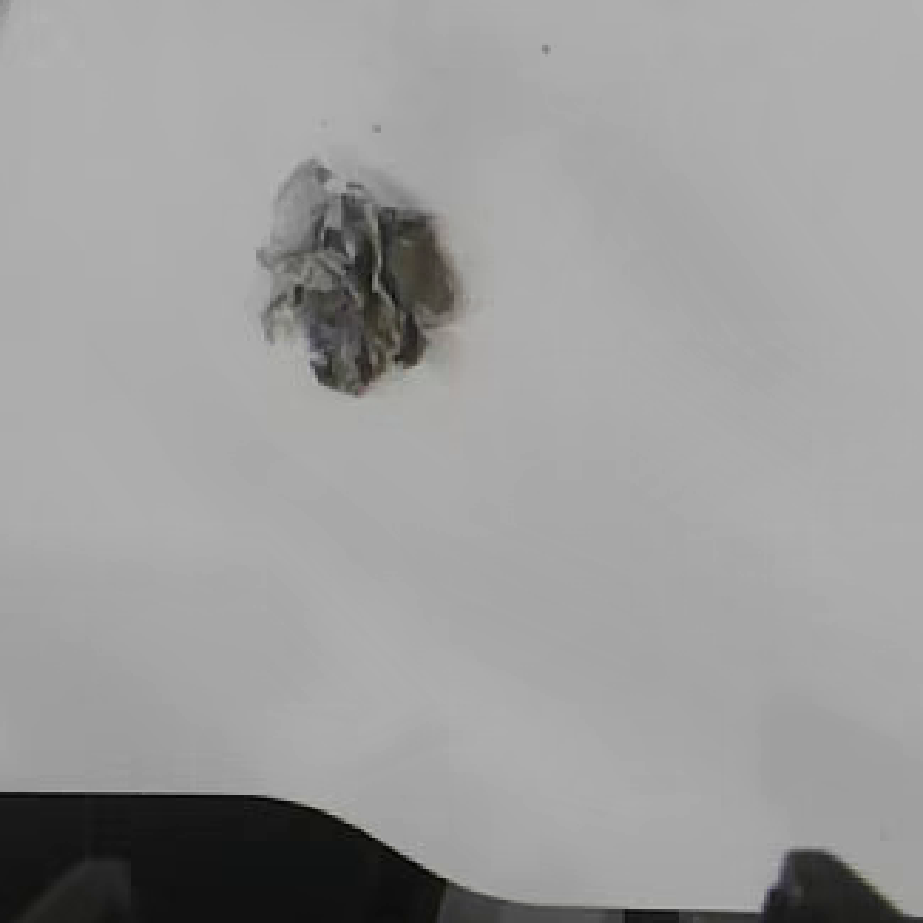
From where this photo was taken, how far away is the paper ball, in centimeters? No need to be exact. Just the number. 25
need width of the paper ball
[centimeters] No need to be exact. Just the number. 4
